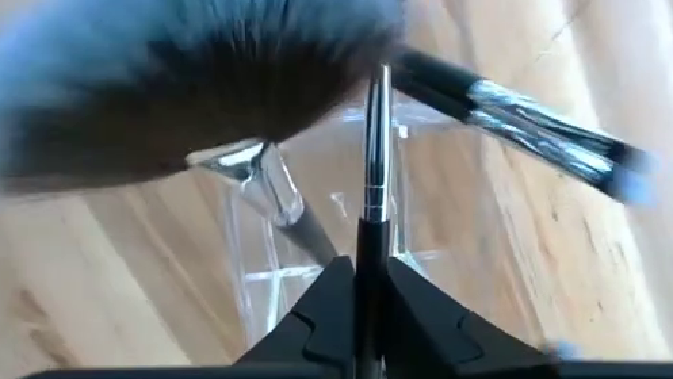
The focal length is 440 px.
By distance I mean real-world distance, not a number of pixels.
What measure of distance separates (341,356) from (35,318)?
0.196 meters

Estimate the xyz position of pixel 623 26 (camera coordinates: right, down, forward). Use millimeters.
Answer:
(126, -72, 196)

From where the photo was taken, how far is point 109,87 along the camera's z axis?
63 millimetres

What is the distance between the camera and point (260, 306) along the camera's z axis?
8.10 inches

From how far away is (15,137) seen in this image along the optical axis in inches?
2.54

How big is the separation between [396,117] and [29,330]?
19.3 centimetres

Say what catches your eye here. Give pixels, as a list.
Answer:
- silver ferrule (377, 157)

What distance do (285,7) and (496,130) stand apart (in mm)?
64

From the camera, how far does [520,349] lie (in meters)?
0.063

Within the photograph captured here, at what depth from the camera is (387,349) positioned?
0.090m

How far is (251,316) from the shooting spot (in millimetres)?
206

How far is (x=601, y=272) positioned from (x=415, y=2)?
161mm

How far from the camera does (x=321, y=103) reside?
0.255 ft

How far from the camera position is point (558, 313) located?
224mm

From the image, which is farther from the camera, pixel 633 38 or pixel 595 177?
pixel 633 38

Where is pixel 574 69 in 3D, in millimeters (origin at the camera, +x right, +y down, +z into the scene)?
(106, -53, 198)

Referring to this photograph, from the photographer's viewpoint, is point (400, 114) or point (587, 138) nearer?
point (587, 138)

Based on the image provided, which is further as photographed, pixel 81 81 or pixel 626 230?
pixel 626 230
